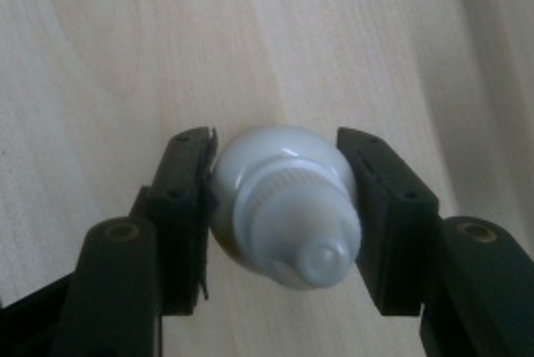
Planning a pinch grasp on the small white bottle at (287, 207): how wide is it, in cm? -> Approximately 2.7 centimetres
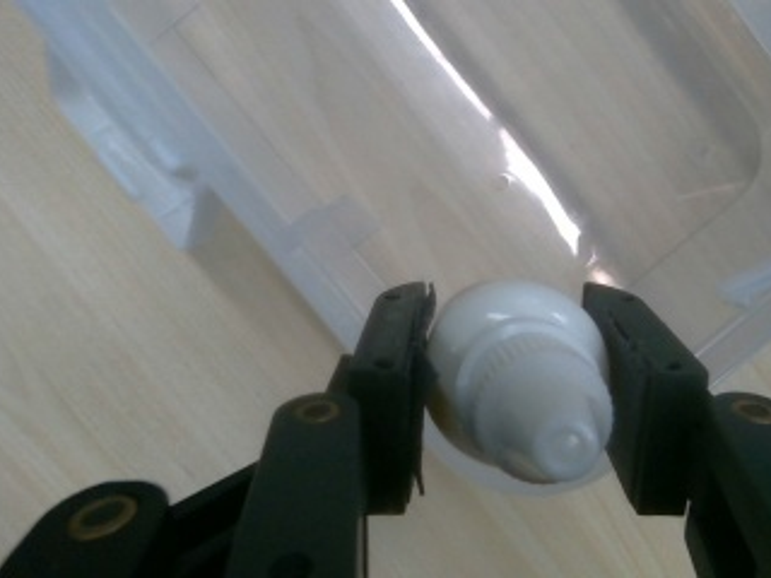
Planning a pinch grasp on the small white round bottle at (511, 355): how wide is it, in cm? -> Approximately 2.6 centimetres
